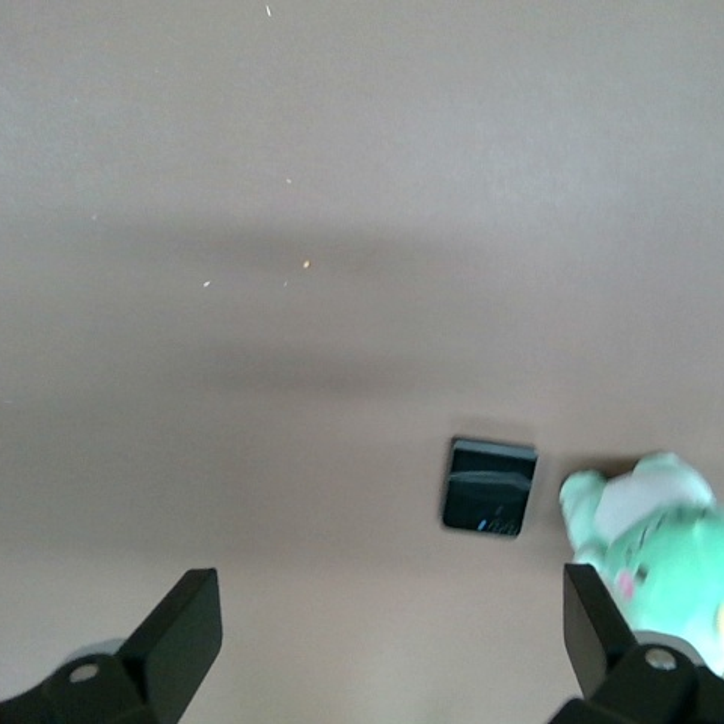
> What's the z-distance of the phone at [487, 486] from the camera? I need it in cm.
Around 49.5 cm
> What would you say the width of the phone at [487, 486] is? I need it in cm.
Around 7.2 cm
